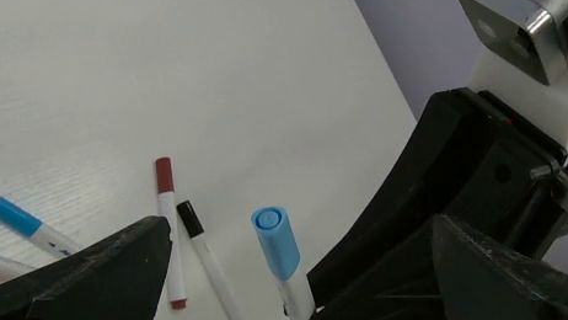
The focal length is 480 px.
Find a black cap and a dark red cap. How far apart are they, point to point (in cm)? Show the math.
Black cap: pixel (188, 219), depth ≈ 39.5 cm
Dark red cap: pixel (164, 172), depth ≈ 39.4 cm
Gap across the image ≈ 4.3 cm
Depth gap = 39.5 - 39.4 = 0.1 cm
Straight-line distance = √(gap across the image² + depth gap²) = √(4.3² + 0.1²) = 4.3 cm
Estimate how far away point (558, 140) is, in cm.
18.9
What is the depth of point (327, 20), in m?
0.653
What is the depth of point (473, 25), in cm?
19.1
